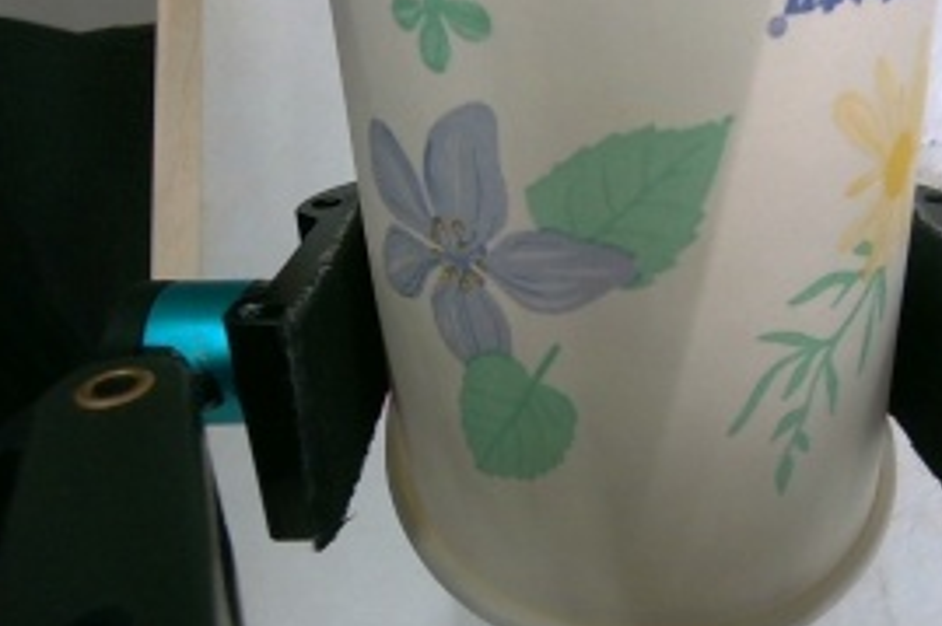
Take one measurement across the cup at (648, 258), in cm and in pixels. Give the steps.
Real size ≈ 5.6 cm
Edge pixels: (372, 258), (901, 258)
Size in pixels = 901 - 372 = 529 px
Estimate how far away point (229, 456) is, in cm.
16.4
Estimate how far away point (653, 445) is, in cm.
7.7
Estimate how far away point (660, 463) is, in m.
0.078
